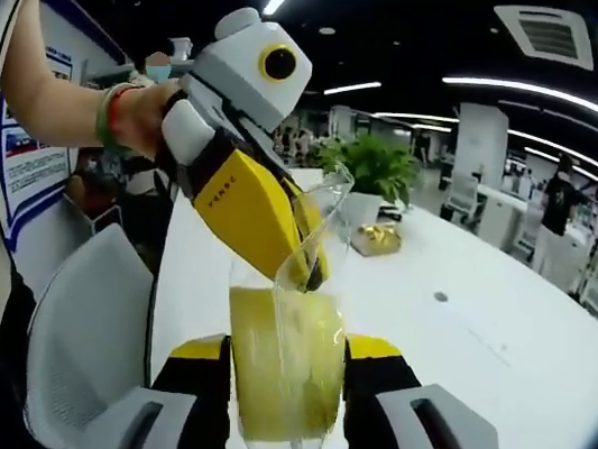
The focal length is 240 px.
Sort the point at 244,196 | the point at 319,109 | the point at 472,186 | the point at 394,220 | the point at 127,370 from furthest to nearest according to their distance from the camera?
1. the point at 319,109
2. the point at 472,186
3. the point at 394,220
4. the point at 127,370
5. the point at 244,196

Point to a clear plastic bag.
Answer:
[301,286]

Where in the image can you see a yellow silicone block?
(287, 360)

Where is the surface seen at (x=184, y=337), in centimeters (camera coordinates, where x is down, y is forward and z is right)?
(18.8, 32.9, -18.9)

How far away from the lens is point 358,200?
77.9cm

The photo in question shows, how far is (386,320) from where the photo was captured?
409 millimetres

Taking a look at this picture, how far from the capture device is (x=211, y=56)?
0.356 feet

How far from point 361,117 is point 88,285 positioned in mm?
5870

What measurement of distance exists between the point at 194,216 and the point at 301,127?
5.287m

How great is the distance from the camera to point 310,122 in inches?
215.65

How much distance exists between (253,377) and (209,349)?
2.3 cm

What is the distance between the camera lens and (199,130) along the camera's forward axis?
0.089m

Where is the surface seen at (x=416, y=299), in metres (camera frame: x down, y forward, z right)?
(0.165, 0.468, 0.267)

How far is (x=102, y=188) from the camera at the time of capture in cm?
140.9

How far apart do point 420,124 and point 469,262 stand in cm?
523.5

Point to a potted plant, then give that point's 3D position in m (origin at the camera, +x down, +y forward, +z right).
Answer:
(374, 170), at (-0.176, 0.727, 0.244)

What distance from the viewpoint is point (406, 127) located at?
4818 mm

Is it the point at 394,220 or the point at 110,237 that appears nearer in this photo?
the point at 110,237

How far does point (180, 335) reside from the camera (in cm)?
33.1
